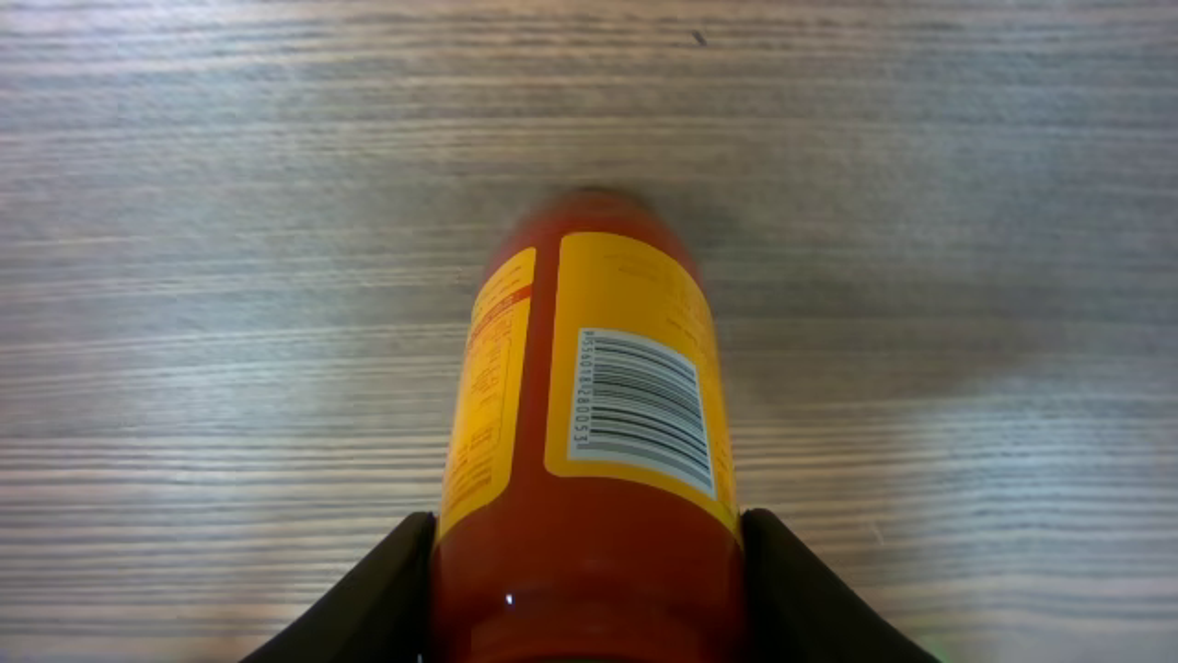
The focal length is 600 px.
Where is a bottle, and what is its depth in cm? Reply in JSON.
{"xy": [586, 571], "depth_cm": 6.9}
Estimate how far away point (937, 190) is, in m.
0.180
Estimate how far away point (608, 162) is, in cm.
17.3
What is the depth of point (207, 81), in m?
0.159
